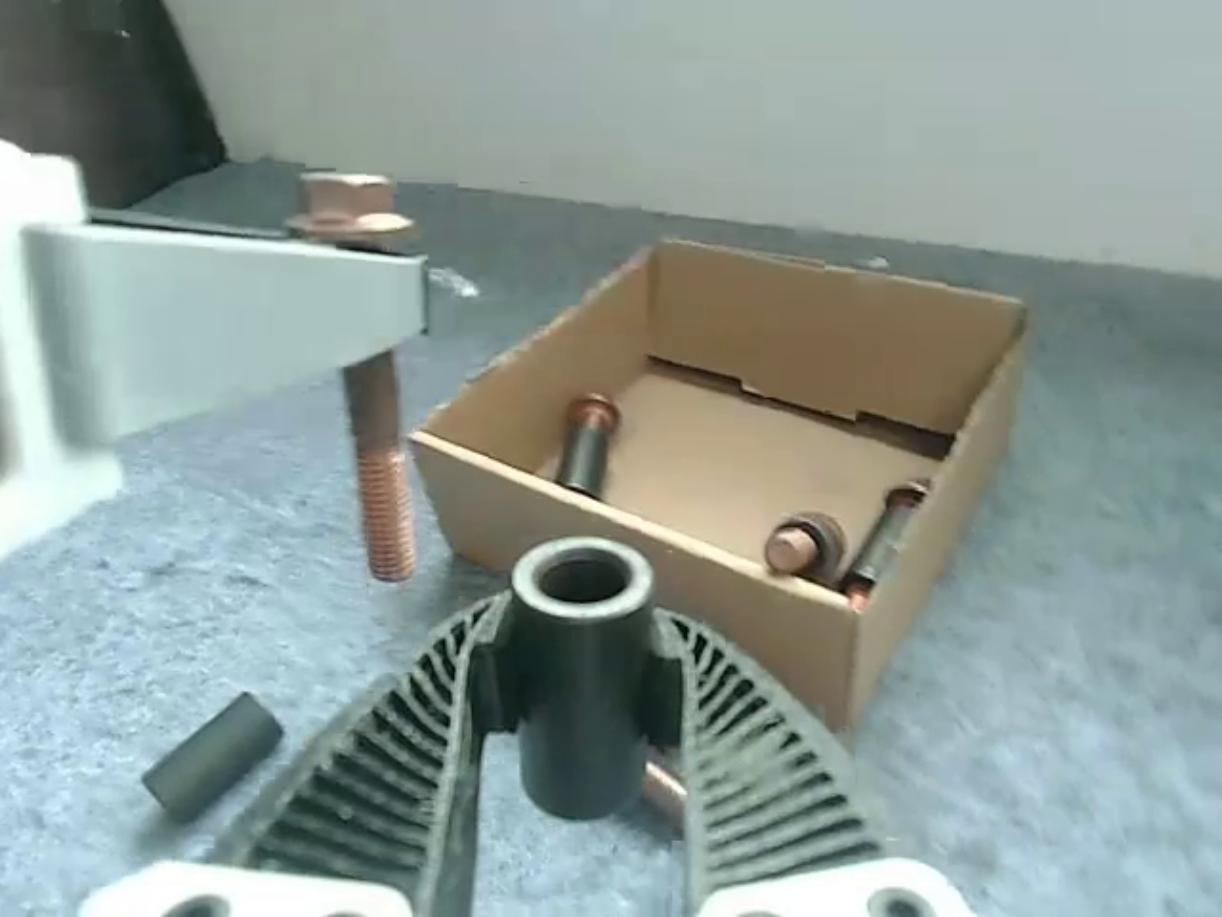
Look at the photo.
the spare black sleeve - width ... 0.018 m
the spare black sleeve seen at (212,751) to the held bolt seen at (377,449) dist ... 0.130 m
the held bolt or the spare black sleeve farther away ... The spare black sleeve
